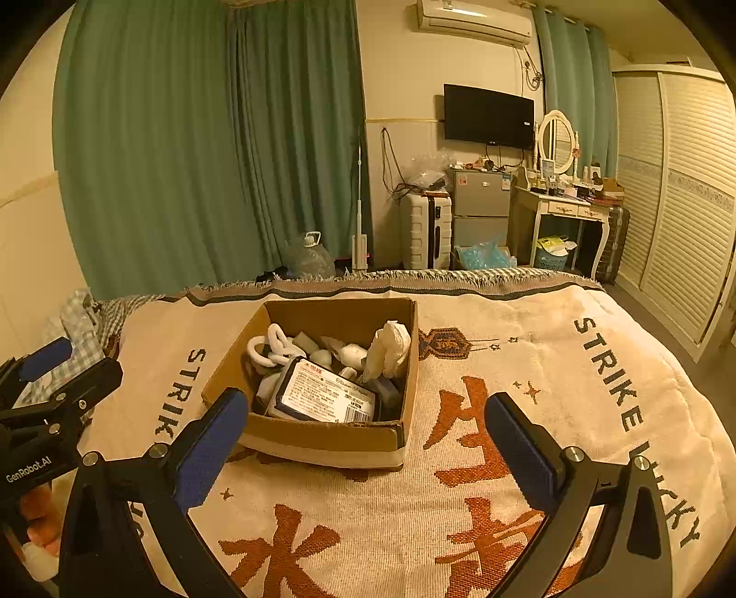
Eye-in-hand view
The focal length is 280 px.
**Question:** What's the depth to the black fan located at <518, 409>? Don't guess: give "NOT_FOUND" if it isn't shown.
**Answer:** NOT_FOUND

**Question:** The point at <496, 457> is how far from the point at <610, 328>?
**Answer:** around 33.1 cm

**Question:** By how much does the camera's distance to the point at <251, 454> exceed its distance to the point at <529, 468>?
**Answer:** around 24.2 cm

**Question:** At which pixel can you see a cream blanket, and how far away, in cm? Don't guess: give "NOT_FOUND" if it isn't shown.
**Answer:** <528, 349>, 40.8 cm

